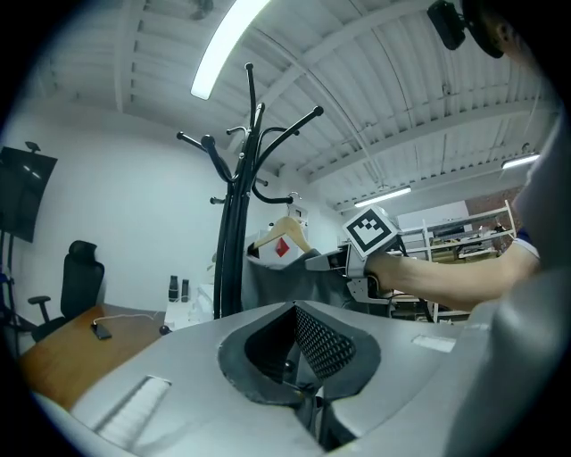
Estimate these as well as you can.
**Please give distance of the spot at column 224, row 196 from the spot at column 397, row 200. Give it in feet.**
12.3

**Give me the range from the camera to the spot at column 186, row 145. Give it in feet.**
4.2

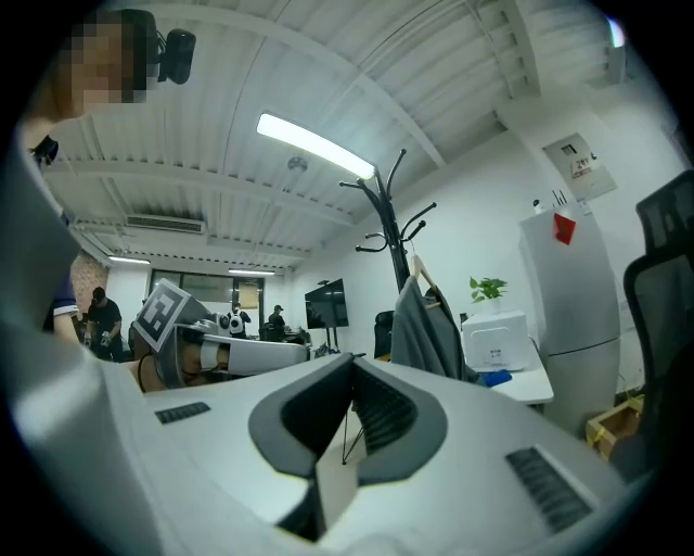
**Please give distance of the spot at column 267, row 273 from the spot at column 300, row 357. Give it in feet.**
15.2

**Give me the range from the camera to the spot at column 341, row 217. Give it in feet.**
8.8

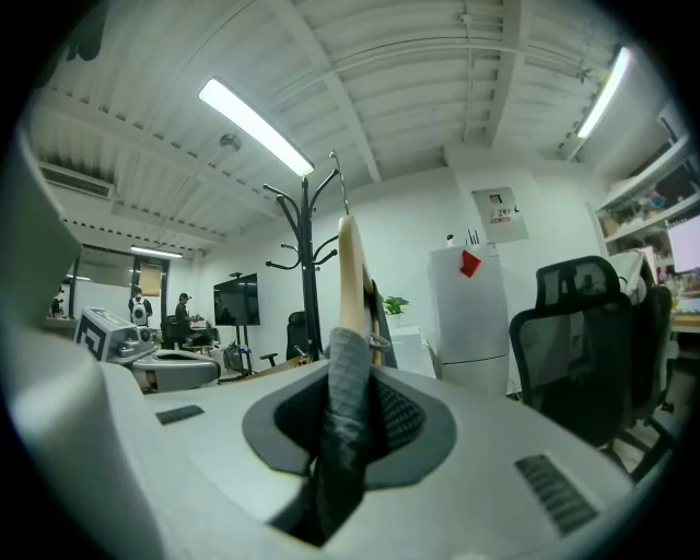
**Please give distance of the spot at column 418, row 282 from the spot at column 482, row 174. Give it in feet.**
4.5

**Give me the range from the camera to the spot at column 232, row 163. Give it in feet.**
4.8

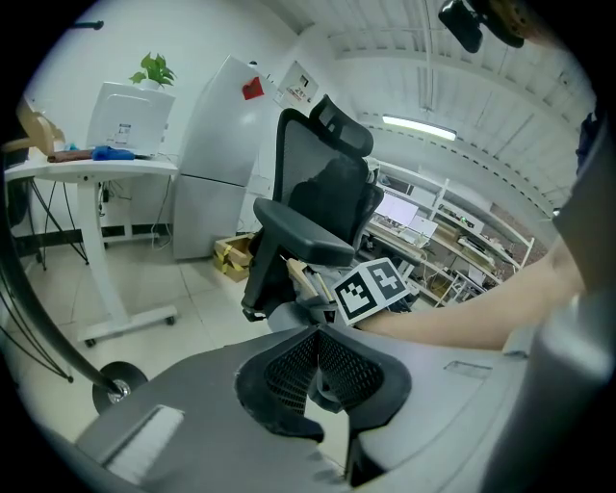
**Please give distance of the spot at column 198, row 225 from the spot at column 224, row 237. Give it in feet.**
0.8

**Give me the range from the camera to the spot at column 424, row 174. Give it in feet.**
7.8

